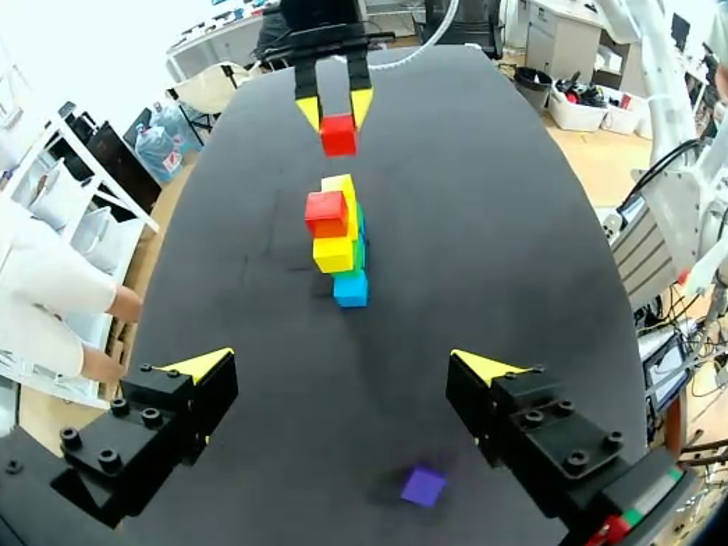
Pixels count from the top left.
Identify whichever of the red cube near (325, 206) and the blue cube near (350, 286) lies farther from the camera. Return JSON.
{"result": "blue cube"}
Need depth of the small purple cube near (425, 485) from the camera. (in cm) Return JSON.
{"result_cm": 17.8}
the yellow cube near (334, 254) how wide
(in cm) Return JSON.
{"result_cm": 3.5}
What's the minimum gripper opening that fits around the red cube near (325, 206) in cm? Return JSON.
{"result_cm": 3.4}
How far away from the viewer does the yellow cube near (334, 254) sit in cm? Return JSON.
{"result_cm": 25.0}
